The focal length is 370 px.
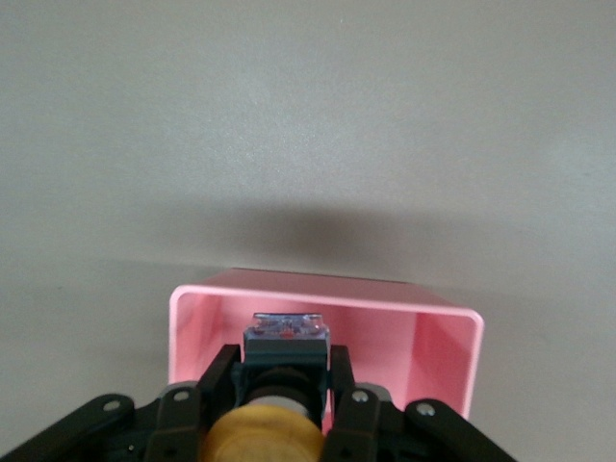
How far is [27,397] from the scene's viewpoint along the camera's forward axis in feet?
0.82

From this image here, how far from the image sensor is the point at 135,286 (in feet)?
0.79

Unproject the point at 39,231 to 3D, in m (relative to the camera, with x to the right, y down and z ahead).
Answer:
(-0.173, -0.001, 0.236)

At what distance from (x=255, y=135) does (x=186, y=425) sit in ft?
0.57

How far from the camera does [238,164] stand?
9.16 inches

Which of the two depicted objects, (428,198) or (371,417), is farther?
(428,198)

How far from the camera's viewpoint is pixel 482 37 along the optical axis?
0.739 ft

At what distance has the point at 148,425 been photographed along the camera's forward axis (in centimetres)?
10.9

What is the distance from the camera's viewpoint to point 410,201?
0.779 ft

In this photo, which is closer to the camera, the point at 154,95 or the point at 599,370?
the point at 154,95

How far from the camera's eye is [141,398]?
0.25m

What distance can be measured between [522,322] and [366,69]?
195mm

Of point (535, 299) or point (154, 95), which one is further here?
point (535, 299)

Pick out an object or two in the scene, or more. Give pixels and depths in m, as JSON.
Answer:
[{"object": "yellow button", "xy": [262, 438], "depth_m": 0.098}, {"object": "pink box", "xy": [442, 357], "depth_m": 0.207}]

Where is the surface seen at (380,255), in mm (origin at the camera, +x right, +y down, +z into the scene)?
(45, 15, 241)

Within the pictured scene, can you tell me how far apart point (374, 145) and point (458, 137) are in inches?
2.09

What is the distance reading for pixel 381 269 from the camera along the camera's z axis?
9.56 inches

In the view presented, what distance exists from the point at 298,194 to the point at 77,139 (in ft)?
0.47
